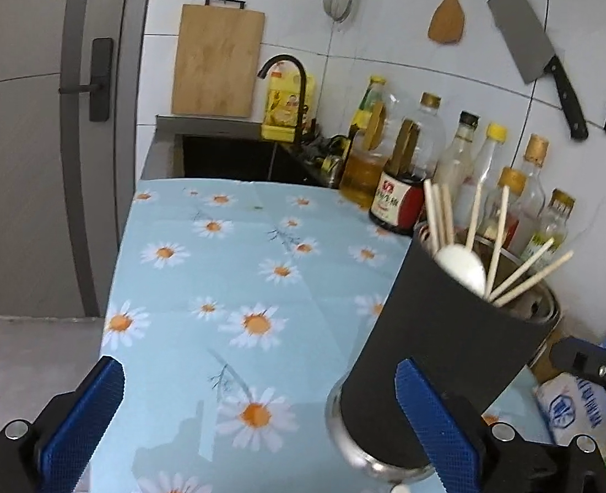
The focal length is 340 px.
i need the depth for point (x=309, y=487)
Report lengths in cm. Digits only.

19.4

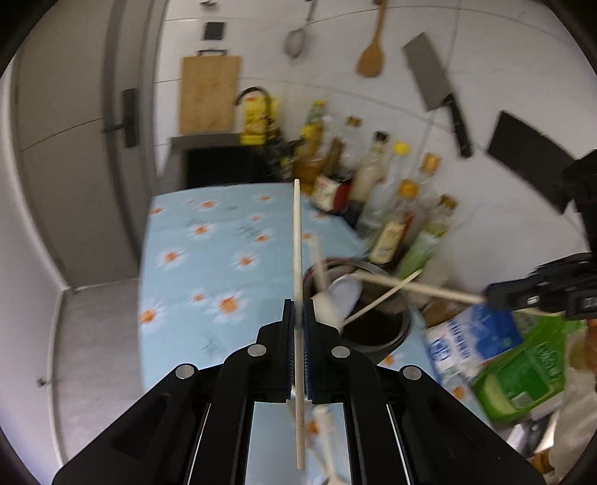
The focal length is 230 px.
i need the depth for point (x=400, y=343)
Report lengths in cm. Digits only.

16.4

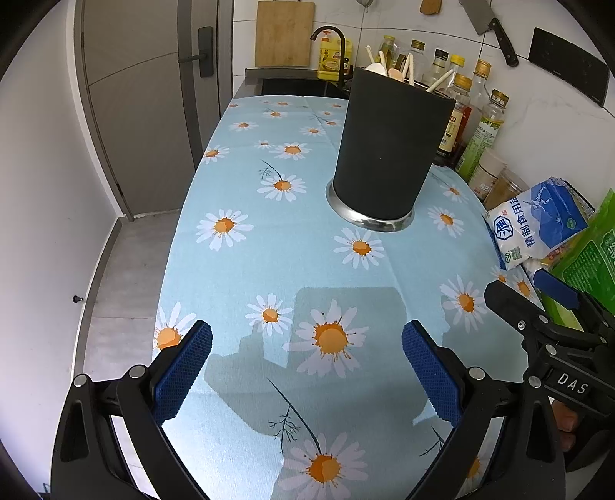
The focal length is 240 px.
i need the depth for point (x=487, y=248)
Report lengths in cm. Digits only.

26.7

